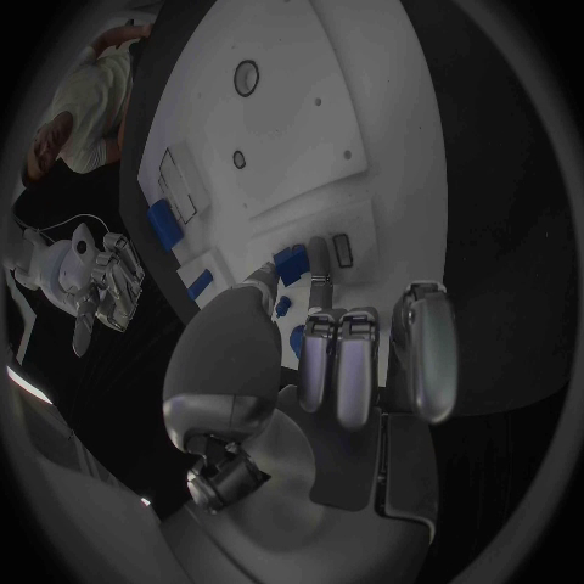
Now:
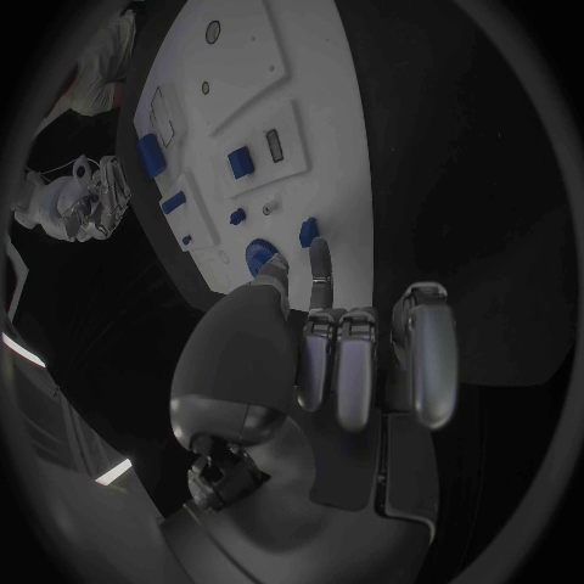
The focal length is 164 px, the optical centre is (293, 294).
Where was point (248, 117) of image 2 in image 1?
[303, 206]
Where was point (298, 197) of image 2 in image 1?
[361, 298]
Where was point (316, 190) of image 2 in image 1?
[382, 293]
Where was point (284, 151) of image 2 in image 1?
[353, 258]
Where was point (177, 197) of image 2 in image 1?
[202, 278]
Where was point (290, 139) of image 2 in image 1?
[363, 247]
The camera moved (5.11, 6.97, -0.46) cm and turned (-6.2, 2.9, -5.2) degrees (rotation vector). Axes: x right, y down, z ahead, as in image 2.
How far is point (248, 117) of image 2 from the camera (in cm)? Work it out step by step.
Match in image 1: (303, 206)
Lens distortion: too large to triangulate
Depth ≈ 12.2 cm
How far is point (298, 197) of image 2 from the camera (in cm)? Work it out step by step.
Match in image 1: (361, 298)
Lens distortion: too large to triangulate
Depth ≈ 15.4 cm
